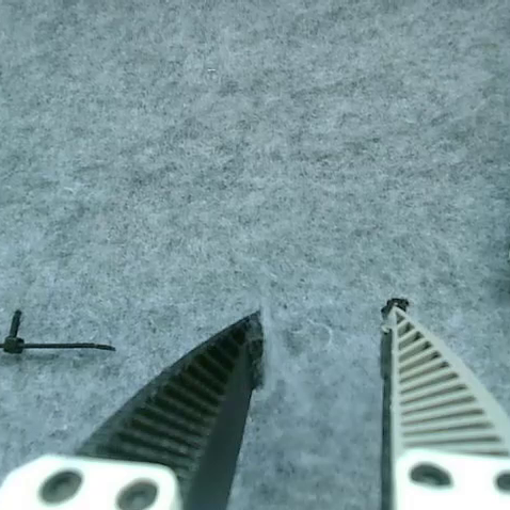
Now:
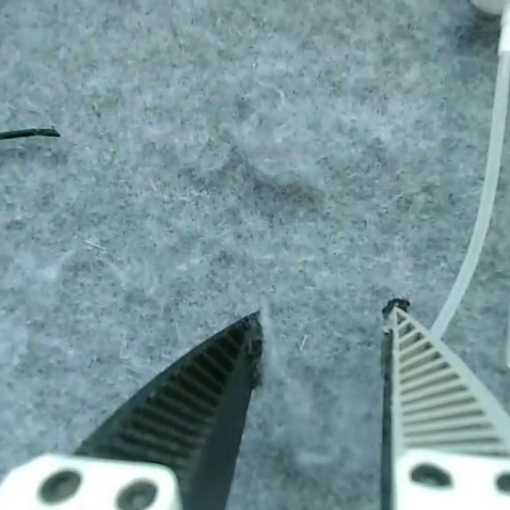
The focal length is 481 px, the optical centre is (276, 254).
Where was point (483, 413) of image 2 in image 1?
on the gripper
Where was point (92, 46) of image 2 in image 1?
[157, 266]
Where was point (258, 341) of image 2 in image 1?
on the gripper
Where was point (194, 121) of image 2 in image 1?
hidden
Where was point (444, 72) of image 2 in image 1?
[482, 320]
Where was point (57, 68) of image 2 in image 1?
[123, 283]
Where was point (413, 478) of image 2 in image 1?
on the gripper
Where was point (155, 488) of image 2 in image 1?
on the gripper
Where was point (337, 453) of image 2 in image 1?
out of view
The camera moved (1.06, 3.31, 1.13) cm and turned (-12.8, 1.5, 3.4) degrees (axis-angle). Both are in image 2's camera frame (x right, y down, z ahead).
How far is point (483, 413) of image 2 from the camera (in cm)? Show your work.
Same point in image 1: it moves with the camera, so can't triangulate
Depth by eye ≈ 8.9 cm
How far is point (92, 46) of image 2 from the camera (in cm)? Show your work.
Same point in image 1: (157, 266)
Lens distortion: small
Without the rotation = (157, 266) rotated by (12.8, -1.5, -3.4) degrees = (139, 165)
Shift in y = 165 - 46 = 119 px
Pixels from centre = 165 - 254 = -89 px
Depth = (focal length × move down - pixels from centre × move ahead) / shift = (481 × 3.31 - (-89) × 1.13) / 119 = (1592.11 - (-100.57)) / 119 = 1692.68 / 119 = 14.2 cm
